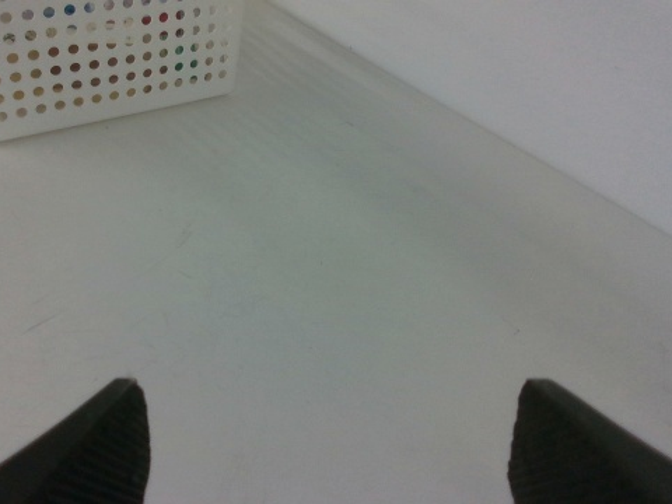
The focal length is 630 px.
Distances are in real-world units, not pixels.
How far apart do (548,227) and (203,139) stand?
318 mm

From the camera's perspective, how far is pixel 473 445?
1.266 feet

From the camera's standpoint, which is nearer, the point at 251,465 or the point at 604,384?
the point at 251,465

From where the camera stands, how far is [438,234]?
0.535 meters

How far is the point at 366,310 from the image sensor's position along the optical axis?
455 millimetres

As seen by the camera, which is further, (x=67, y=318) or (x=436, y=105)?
(x=436, y=105)

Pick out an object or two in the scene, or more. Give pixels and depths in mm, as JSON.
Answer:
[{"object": "dustbin", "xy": [91, 63], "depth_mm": 515}]

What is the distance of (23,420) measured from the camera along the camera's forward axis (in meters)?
0.344

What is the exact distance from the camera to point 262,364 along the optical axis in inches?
15.89

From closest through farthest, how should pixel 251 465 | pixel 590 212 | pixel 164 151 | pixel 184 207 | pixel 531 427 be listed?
pixel 531 427 < pixel 251 465 < pixel 184 207 < pixel 164 151 < pixel 590 212

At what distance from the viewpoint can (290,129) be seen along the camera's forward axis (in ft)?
2.024

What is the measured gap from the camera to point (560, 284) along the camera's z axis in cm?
51.1

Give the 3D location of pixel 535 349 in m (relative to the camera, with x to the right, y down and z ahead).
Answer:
(0.139, 0.068, 0.454)

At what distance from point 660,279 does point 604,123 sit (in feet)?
0.485

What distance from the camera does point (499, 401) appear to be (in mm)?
413

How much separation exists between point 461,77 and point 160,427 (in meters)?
0.478

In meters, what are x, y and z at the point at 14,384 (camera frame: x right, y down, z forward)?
(-0.186, 0.077, 0.360)

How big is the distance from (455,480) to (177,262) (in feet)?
0.785
